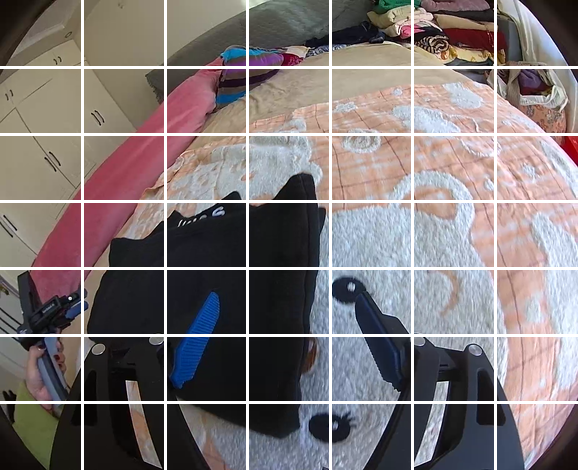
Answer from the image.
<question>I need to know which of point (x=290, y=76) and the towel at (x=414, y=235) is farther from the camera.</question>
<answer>Point (x=290, y=76)</answer>
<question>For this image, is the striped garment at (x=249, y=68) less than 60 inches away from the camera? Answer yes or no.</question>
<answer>Yes</answer>
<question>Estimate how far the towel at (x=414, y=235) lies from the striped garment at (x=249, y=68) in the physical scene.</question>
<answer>41.4 inches</answer>
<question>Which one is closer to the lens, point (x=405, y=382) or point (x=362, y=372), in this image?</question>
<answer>Point (x=405, y=382)</answer>
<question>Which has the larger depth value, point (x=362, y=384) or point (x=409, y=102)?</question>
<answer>Point (x=409, y=102)</answer>
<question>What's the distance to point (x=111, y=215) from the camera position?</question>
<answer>19.8 inches</answer>
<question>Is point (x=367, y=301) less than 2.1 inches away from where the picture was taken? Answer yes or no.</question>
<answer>No</answer>
